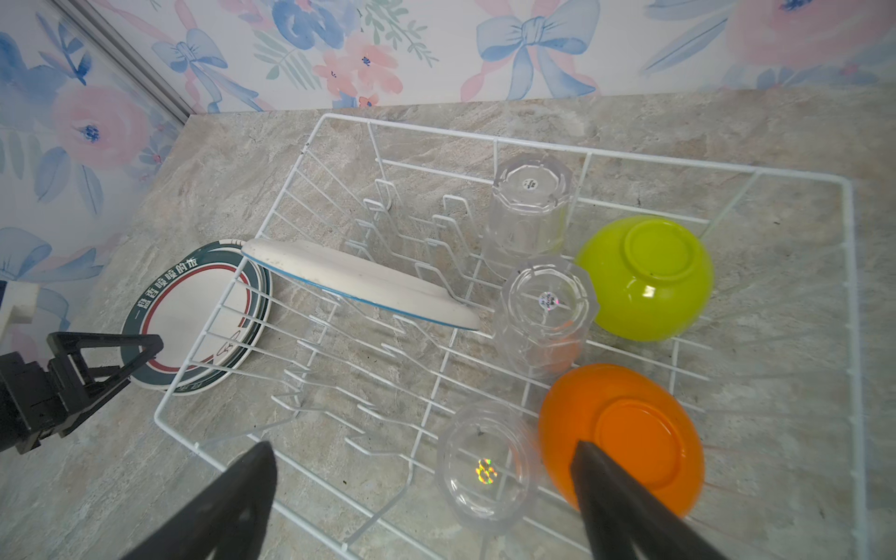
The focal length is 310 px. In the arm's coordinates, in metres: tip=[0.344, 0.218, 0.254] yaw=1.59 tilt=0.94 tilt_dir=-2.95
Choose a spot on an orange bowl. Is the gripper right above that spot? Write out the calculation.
Orange bowl: pixel (626, 432)
Spot straight below the gripper: (464, 450)
Gap right in the image ≈ 0.108 m
Gap up in the image ≈ 0.009 m
Image right, in the arm's axes = (cos(yaw), sin(yaw)) = (cos(1.59), sin(1.59)) = (-0.019, 1.000)
Image up, in the arm's axes = (-sin(yaw), cos(yaw)) = (-1.000, -0.019)
Move = gap right × image right + gap up × image up = 0.108 × (-0.019, 1.000) + 0.009 × (-1.000, -0.019) = (-0.011, 0.108) m
Goal = tip + move = (0.344, 0.218) + (-0.011, 0.108) = (0.333, 0.326) m
Distance to move = √((-0.011)² + 0.108²) = 0.109 m
Lined up (within 0.02 m)? 0.109 ≥ 0.02, so no
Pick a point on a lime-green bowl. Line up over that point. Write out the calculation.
Lime-green bowl: pixel (644, 276)
Spot straight below the gripper: (464, 450)
Gap right in the image ≈ 0.147 m
Gap up in the image ≈ 0.112 m
Image right, in the arm's axes = (cos(yaw), sin(yaw)) = (cos(1.59), sin(1.59)) = (-0.019, 1.000)
Image up, in the arm's axes = (-sin(yaw), cos(yaw)) = (-1.000, -0.019)
Move = gap right × image right + gap up × image up = 0.147 × (-0.019, 1.000) + 0.112 × (-1.000, -0.019) = (-0.115, 0.145) m
Goal = tip + move = (0.344, 0.218) + (-0.115, 0.145) = (0.229, 0.363) m
Distance to move = √((-0.115)² + 0.145²) = 0.185 m
Lined up to begin with (within 0.02 m)? 0.185 ≥ 0.02, so no
